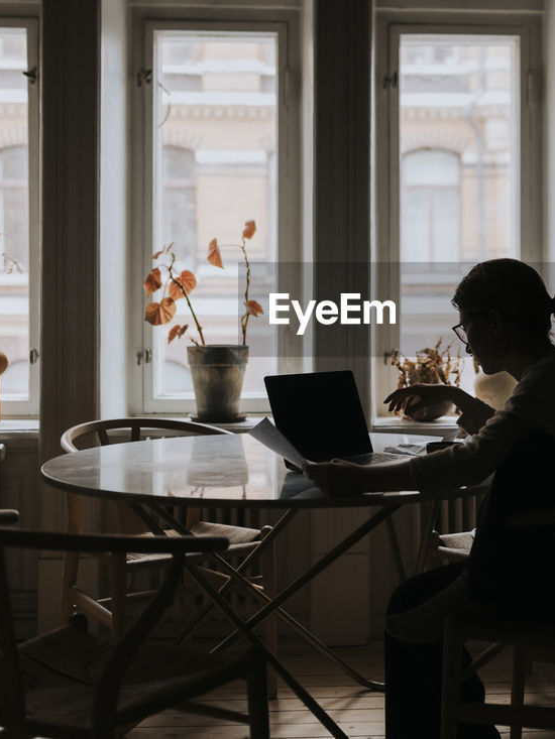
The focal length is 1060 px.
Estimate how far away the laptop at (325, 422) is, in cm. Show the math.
Edges: (272, 416), (365, 416)
True span ≈ 22.3 cm
Span in pixels = 365 - 272 = 93 px
Depth = focal length × true span / span in pixels = 1060 × 22.3 / 93 = 254.2 cm
